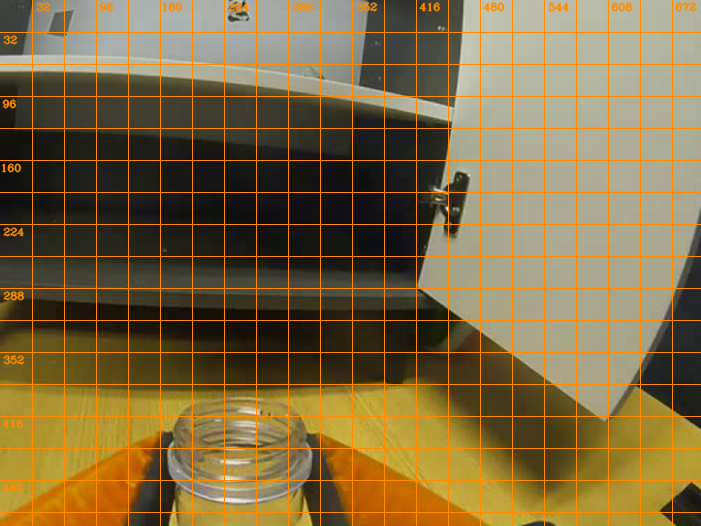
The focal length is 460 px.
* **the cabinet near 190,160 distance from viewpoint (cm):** 54.7
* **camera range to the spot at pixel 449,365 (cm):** 58.3
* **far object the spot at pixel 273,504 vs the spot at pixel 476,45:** spot at pixel 476,45
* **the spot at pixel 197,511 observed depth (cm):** 10.5
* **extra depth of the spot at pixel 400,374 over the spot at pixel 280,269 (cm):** 7.0
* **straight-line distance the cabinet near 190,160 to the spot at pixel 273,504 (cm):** 53.1
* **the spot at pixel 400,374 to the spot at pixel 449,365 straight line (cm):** 10.4
